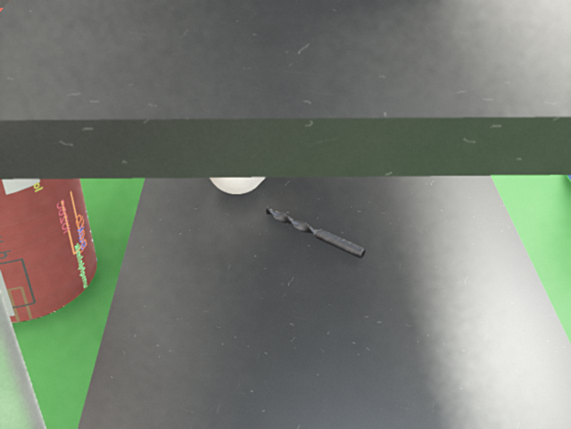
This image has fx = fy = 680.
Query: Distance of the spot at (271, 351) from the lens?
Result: 27.3 cm.
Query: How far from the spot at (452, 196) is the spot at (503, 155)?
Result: 22.8 cm.
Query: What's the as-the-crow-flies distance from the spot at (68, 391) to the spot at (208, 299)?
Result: 6.7 cm.
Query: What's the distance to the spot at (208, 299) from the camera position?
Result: 29.7 cm.
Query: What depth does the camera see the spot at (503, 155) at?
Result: 13.7 cm.
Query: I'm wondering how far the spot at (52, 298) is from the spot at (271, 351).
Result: 10.1 cm.
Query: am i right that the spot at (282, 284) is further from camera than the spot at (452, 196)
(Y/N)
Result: N.
